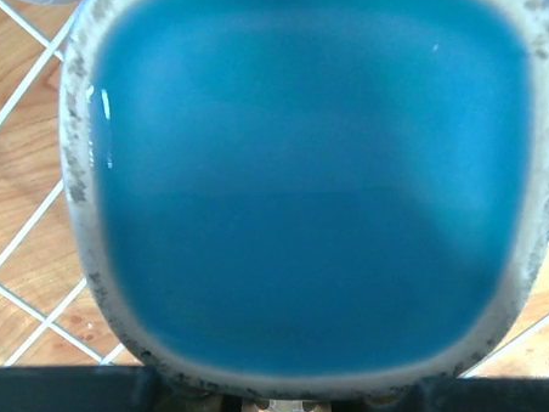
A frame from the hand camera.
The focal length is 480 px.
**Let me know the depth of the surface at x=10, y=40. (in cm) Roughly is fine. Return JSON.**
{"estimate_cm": 19}

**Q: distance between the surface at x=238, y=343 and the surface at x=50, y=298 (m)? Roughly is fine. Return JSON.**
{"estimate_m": 0.20}

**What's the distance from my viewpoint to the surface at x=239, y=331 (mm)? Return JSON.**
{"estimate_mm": 59}

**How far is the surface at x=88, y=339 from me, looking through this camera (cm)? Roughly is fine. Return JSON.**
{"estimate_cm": 23}

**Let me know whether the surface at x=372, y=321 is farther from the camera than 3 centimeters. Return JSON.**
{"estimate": true}

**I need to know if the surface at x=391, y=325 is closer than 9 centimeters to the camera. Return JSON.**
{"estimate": true}

